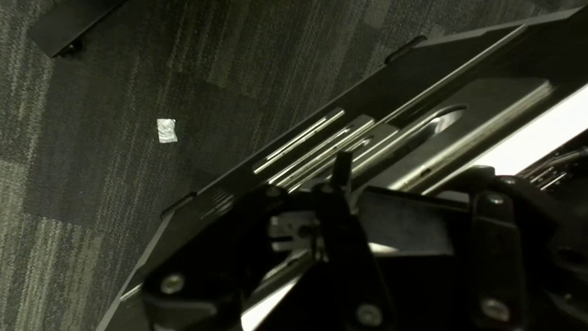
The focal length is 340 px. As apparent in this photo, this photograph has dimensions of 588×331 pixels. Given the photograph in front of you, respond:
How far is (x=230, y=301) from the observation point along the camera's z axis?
0.282 feet

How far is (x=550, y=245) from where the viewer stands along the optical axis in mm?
95

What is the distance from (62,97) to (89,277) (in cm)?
57.2

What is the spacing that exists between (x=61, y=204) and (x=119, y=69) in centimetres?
45.3

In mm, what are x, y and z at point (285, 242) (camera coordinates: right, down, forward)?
(-3, 28, 122)

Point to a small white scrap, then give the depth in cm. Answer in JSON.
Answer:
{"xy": [166, 131], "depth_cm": 102.0}

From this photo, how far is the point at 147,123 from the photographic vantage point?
1011 millimetres

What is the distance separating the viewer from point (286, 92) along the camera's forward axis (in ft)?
3.37

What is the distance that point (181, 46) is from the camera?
97.8cm

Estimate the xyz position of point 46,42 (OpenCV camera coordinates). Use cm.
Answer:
(-66.2, -33.3, 90.1)

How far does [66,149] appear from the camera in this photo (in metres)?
1.00

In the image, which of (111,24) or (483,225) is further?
(111,24)

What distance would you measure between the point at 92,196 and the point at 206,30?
61.2cm

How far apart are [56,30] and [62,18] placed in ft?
0.12

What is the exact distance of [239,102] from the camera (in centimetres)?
102.2

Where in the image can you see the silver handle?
(443,122)

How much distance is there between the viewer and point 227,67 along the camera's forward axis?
1.00 meters
